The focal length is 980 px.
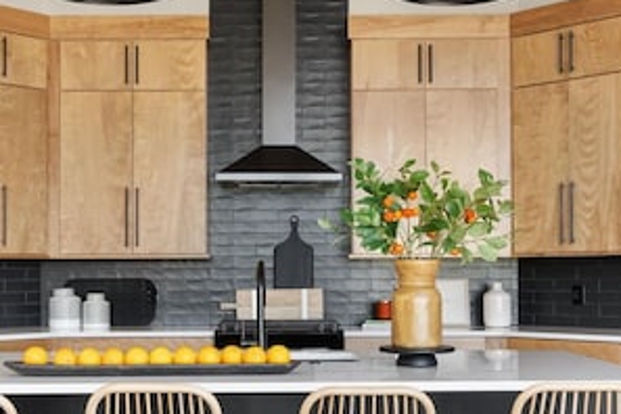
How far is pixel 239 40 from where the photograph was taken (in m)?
6.09

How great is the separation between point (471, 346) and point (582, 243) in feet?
2.80

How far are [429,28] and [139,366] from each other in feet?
11.6

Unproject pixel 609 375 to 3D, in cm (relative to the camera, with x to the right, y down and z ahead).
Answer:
(92, 52, 303)

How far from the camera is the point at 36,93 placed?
228 inches

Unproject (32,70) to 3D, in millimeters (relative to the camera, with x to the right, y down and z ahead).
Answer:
(-1641, -805, 5752)

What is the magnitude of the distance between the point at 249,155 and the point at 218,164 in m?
0.49

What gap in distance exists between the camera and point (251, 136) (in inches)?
239

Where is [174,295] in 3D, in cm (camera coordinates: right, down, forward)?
(-85, 56, 605)

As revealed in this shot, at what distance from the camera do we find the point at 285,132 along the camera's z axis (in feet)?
19.3

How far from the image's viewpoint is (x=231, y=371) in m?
2.98

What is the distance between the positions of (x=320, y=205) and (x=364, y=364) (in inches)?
109

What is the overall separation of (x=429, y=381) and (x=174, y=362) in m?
0.79

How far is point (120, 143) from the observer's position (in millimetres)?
5852

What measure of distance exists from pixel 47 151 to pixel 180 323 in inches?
51.8

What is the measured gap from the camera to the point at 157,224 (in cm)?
583

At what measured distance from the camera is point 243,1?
6.11 meters

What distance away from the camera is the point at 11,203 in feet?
18.4
